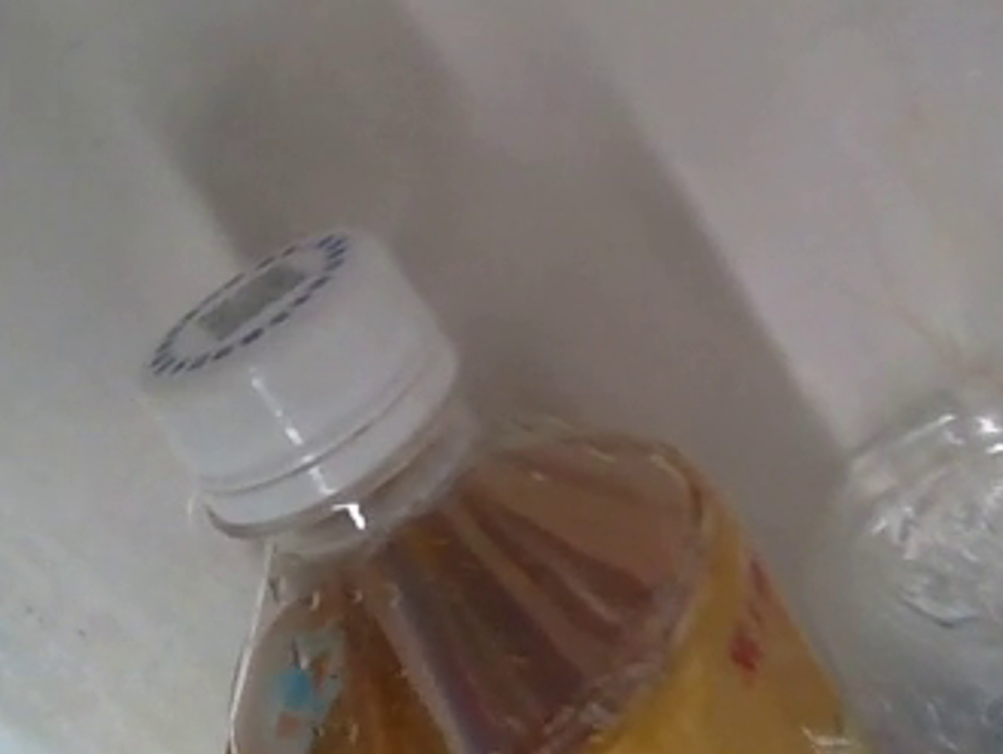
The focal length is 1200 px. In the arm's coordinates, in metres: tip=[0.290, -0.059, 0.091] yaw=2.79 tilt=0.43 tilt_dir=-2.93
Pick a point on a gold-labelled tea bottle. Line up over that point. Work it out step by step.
Gold-labelled tea bottle: pixel (527, 749)
Going straight down, the gripper lands at: (401, 533)
Error right in the picture ~ 0.007 m
Error up in the picture ~ -0.017 m
Picture right, in the arm's axes = (cos(yaw), sin(yaw)) = (cos(2.79), sin(2.79)) = (-0.939, 0.344)
Picture up, in the arm's axes = (-sin(yaw), cos(yaw)) = (-0.344, -0.939)
Move = error right * picture right + error up * picture up = 0.007 * (-0.939, 0.344) + (-0.017) * (-0.344, -0.939) = (-0.001, 0.018) m
New position = tip + move = (0.290, -0.059) + (-0.001, 0.018) = (0.289, -0.041) m
Length of the move = sqrt((-0.001)**2 + 0.018**2) = 0.018 m
Lined up already (within 0.02 m)? 0.018 < 0.02, so yes
